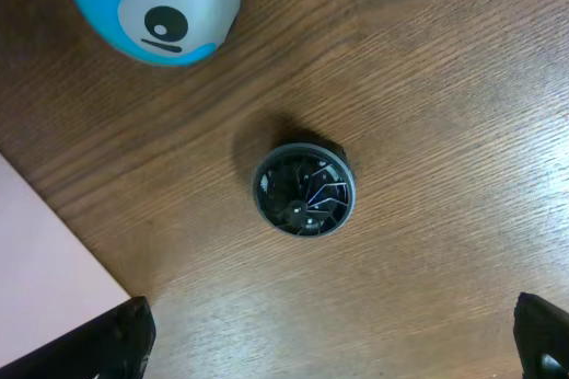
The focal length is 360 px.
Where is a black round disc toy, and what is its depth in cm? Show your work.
Location: (303, 187)
Opposite edges: (253, 189), (355, 189)
Size in pixels = 355 - 253 = 102 px
Actual size ≈ 5.1 cm
Depth = focal length · actual size / size in pixels = 360 · 5.1 / 102 = 18.0 cm
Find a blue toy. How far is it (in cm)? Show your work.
Location: (165, 26)
Opposite edges: (94, 27), (230, 27)
Size in pixels = 230 - 94 = 136 px
Actual size ≈ 4.8 cm
Depth = focal length · actual size / size in pixels = 360 · 4.8 / 136 = 12.7 cm
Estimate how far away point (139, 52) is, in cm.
13.1
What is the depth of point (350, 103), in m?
0.179
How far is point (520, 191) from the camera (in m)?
0.188
